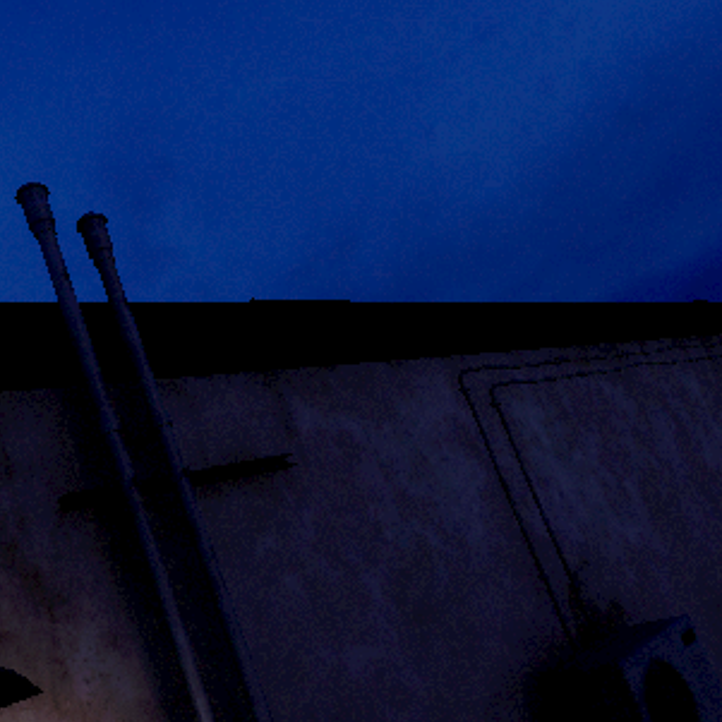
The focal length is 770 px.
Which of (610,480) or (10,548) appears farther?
(610,480)

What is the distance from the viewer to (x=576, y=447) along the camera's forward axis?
15.5 feet

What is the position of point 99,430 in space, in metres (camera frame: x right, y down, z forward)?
(-0.82, 0.22, 2.30)

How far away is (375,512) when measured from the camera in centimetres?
321

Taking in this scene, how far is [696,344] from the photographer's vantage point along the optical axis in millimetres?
6945

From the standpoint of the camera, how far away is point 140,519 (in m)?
2.22

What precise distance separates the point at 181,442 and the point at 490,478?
183 cm

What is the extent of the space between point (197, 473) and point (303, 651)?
73cm

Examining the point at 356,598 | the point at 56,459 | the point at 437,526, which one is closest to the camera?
the point at 56,459

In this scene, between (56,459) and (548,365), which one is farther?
(548,365)

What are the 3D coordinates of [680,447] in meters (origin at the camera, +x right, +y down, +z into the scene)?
(2.12, 0.65, 5.78)

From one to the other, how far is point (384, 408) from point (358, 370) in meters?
0.21

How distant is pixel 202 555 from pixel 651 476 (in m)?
3.70

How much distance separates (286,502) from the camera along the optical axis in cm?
287

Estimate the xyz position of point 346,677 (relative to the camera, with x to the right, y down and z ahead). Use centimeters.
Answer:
(-5, 115, 269)

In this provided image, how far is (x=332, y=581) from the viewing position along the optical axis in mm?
2855

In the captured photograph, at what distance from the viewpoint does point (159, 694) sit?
2.12 m

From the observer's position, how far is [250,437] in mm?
2894

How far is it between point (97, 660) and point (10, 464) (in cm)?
64

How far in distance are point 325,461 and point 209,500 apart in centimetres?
65

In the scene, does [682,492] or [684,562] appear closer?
[684,562]

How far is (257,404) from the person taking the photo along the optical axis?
9.86 feet

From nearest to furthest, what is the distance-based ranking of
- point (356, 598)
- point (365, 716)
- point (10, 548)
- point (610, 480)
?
point (10, 548), point (365, 716), point (356, 598), point (610, 480)
